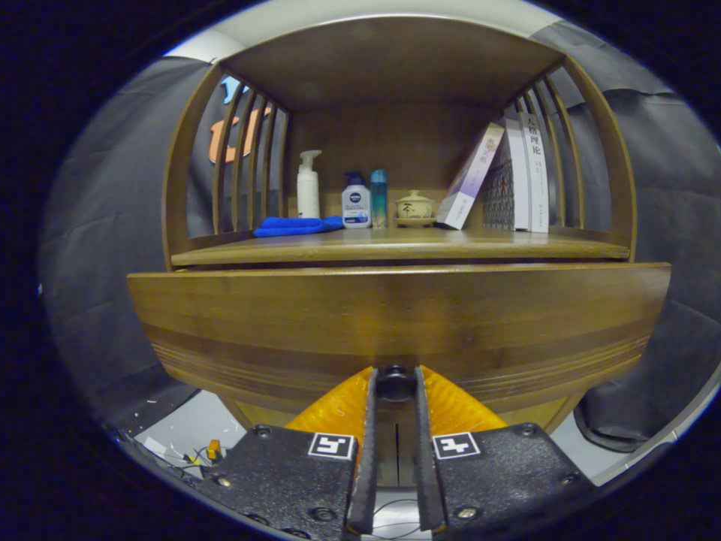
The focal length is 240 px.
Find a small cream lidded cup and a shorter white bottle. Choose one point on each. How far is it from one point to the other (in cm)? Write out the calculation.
Small cream lidded cup: pixel (414, 207), depth ≈ 44.1 cm
Shorter white bottle: pixel (356, 200), depth ≈ 48.0 cm
Offset in the image plane ≈ 12.2 cm
Depth offset = 48.0 - 44.1 = 3.9 cm
Distance = √(offset in the image plane² + depth offset²) = √(12.2² + 3.9²) = 12.8 cm
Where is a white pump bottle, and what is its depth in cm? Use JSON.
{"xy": [308, 187], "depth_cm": 43.6}
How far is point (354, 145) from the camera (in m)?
0.480
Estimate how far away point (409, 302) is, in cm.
13.7
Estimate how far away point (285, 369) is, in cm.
15.5
